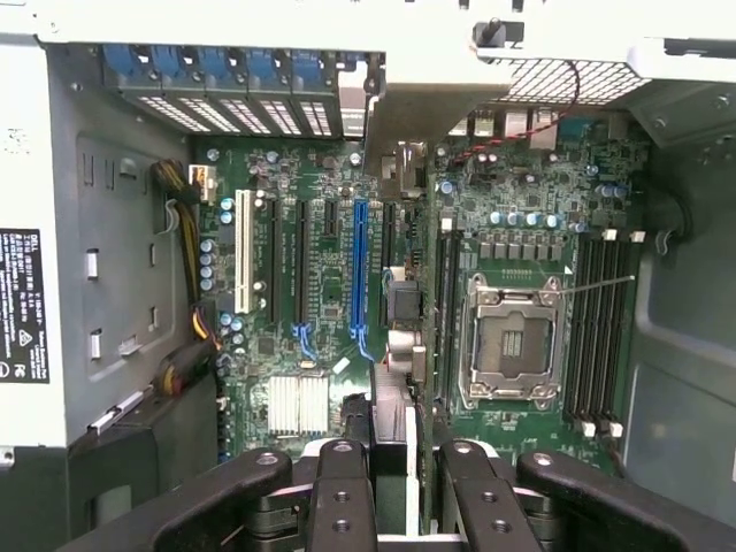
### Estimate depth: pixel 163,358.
~11.2 in.

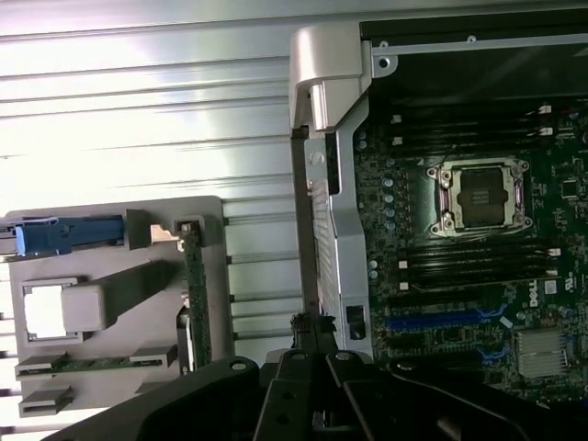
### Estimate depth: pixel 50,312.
~13.7 in.

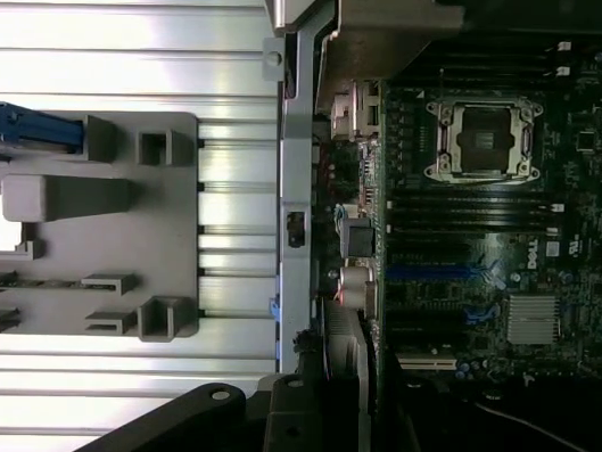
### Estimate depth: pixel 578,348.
~15.6 in.

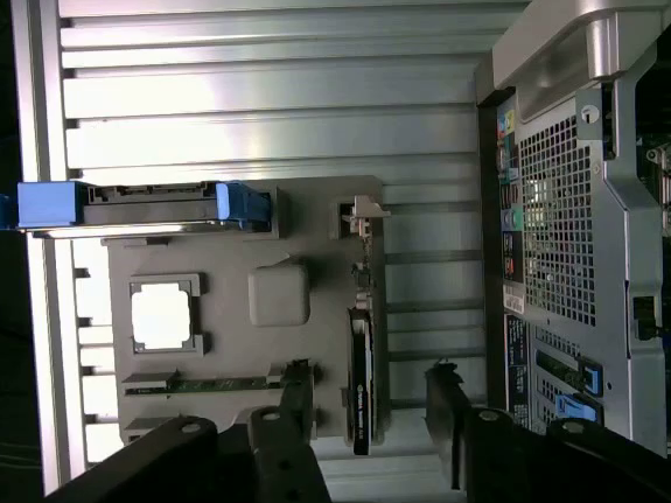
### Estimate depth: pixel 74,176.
~14.6 in.

